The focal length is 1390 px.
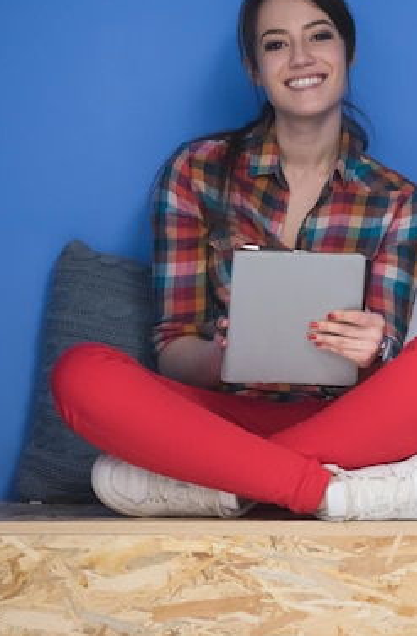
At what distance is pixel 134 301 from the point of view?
8.95 feet

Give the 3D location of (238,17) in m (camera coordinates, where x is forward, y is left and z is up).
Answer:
(2.81, -0.06, 0.62)

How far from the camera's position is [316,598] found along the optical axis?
218 centimetres

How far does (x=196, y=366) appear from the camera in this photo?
256 cm

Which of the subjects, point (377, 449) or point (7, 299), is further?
point (7, 299)

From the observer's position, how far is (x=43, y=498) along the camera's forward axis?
2.65 meters

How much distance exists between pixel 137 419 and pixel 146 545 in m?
0.20

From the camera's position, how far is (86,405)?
218 centimetres

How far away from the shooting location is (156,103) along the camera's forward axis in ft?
9.38

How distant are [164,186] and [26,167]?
0.36 metres

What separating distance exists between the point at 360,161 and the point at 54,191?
638 mm

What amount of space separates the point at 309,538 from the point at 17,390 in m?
0.87

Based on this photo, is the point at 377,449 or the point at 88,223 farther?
the point at 88,223

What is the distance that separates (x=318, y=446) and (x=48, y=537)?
0.45 metres

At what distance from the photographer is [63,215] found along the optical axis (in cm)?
285

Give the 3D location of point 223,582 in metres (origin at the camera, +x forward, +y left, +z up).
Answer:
(2.18, -0.02, -0.41)

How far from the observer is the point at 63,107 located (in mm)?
2855

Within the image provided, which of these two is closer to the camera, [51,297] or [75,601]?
[75,601]

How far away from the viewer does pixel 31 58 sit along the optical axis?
2.86 meters

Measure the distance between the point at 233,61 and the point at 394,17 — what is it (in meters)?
0.35

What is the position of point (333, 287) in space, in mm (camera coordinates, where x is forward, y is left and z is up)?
(2179, -197, 48)
